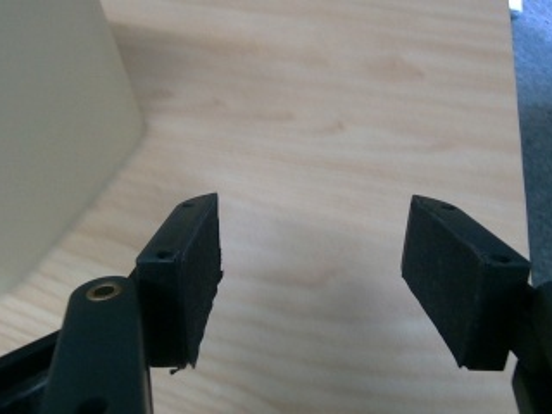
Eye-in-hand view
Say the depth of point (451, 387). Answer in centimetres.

Approx. 15.7 centimetres.

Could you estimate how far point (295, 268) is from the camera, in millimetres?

Approx. 187 millimetres.

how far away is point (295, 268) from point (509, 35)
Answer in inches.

Approx. 9.8 inches.

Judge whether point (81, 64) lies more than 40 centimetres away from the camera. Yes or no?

No.

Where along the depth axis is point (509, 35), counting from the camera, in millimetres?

Approx. 280 millimetres.

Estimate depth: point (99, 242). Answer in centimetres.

Approx. 19.7 centimetres.

